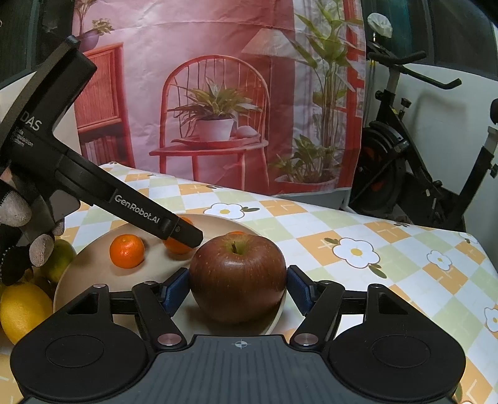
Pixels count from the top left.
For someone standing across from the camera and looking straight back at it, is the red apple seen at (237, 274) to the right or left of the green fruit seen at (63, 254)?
left
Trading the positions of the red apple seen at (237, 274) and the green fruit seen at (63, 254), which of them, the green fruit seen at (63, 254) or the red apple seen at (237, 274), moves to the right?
the green fruit
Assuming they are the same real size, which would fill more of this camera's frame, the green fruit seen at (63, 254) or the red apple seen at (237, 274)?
the red apple
